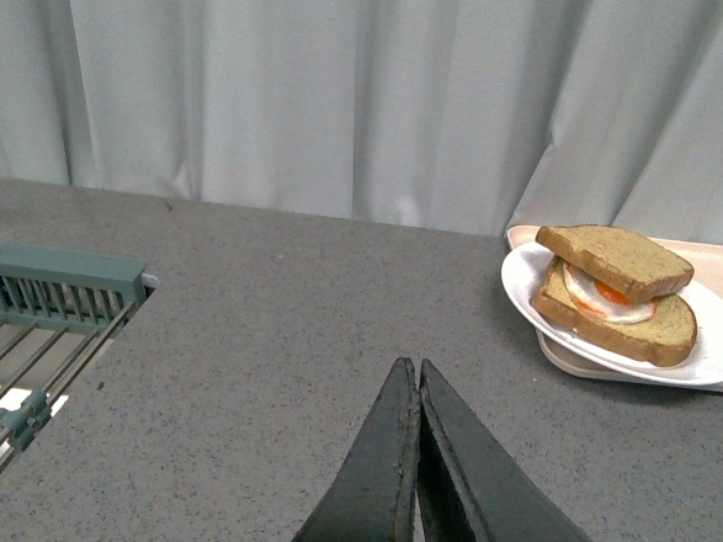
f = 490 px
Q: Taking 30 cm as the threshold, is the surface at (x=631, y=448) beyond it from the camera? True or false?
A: true
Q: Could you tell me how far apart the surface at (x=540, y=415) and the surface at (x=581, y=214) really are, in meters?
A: 0.347
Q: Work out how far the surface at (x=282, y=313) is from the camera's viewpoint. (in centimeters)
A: 48.2
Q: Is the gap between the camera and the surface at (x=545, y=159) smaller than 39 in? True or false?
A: true
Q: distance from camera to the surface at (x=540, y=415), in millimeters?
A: 391
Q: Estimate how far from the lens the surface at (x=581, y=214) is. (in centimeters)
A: 64.3
